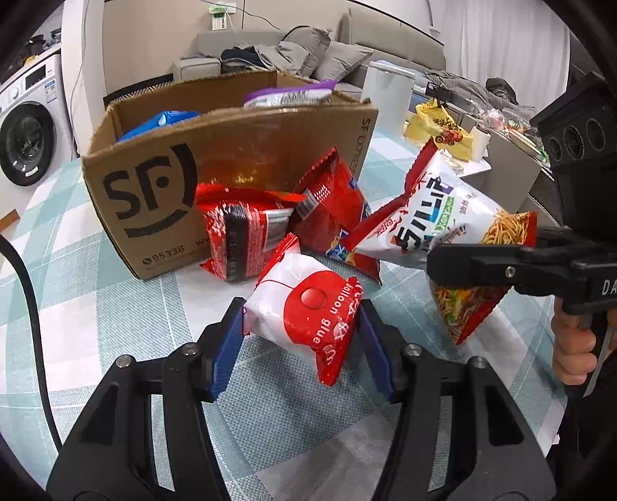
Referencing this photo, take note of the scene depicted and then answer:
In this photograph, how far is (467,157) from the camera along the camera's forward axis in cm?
71.3

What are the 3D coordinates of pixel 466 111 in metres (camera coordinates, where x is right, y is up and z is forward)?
(0.955, 0.758, 0.978)

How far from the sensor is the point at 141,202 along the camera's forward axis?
4.78 inches

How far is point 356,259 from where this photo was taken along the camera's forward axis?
7.43 inches

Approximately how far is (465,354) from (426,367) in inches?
5.78

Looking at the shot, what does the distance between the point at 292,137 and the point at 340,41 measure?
202.8cm

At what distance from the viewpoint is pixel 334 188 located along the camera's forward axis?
164 millimetres

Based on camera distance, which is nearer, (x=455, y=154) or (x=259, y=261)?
(x=259, y=261)

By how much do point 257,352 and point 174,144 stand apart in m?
0.138

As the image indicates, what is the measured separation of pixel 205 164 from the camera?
0.133 m

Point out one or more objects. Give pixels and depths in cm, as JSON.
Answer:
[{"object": "open SF cardboard box", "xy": [230, 154], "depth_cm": 13.8}, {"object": "yellow bag", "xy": [439, 126], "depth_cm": 67.6}, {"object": "white canister", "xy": [390, 91], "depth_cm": 56.6}]

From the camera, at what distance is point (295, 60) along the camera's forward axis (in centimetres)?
116.1

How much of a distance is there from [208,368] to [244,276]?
108 millimetres

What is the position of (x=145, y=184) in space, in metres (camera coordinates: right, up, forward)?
(-0.094, 0.034, 0.116)

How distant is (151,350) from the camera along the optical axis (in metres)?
0.128

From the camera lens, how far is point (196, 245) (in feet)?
0.569

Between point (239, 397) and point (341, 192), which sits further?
point (341, 192)
